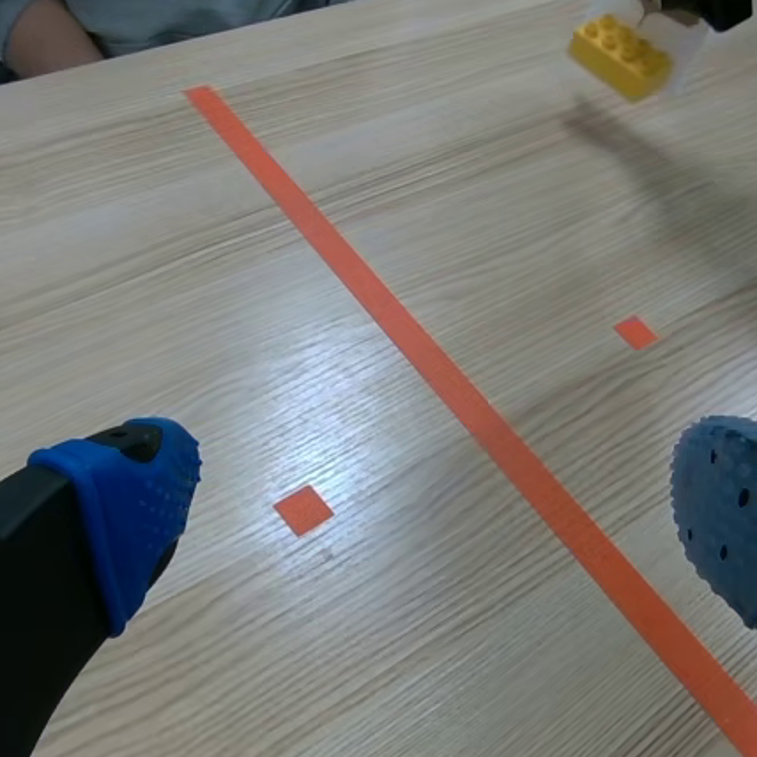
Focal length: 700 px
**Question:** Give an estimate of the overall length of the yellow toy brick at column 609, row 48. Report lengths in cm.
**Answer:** 6.9 cm

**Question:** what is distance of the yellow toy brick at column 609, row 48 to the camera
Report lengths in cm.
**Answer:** 45.7 cm

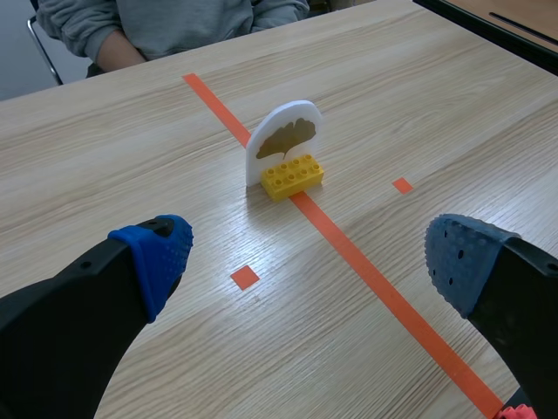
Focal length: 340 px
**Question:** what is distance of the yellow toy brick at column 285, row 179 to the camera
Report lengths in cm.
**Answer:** 37.3 cm

